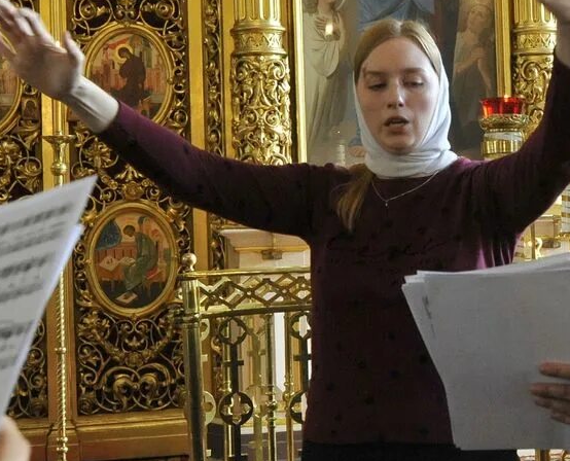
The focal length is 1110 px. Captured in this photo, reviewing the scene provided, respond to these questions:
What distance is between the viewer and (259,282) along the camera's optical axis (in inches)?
157

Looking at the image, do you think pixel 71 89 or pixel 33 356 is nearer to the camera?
pixel 71 89

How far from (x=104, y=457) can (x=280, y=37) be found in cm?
258

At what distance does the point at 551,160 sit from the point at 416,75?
0.39 metres

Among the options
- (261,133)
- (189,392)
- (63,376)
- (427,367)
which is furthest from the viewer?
(261,133)

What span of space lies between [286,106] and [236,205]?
428cm

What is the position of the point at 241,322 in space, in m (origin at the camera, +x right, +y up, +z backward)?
(-0.15, -0.32, -3.90)

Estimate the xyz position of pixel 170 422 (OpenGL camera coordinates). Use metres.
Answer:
(-0.65, -1.09, -6.31)

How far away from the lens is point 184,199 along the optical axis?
7.50 feet

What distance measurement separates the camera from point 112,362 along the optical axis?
6.50 meters

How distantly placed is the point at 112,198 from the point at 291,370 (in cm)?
285

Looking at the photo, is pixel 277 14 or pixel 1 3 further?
pixel 277 14

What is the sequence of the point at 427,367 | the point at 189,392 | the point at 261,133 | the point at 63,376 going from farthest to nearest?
the point at 261,133
the point at 63,376
the point at 189,392
the point at 427,367

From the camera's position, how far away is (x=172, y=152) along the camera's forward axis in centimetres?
226

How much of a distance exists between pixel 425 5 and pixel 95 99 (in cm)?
485

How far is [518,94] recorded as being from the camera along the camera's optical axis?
22.0ft

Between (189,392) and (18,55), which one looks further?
(189,392)

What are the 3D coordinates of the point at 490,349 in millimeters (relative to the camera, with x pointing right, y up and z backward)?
(312, -181, -1657)

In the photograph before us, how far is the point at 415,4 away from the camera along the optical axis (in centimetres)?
676

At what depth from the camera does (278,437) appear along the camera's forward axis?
19.8 ft

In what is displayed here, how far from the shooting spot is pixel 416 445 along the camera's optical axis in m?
2.01

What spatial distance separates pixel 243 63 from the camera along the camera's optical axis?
21.1 ft

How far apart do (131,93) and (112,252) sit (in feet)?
3.06
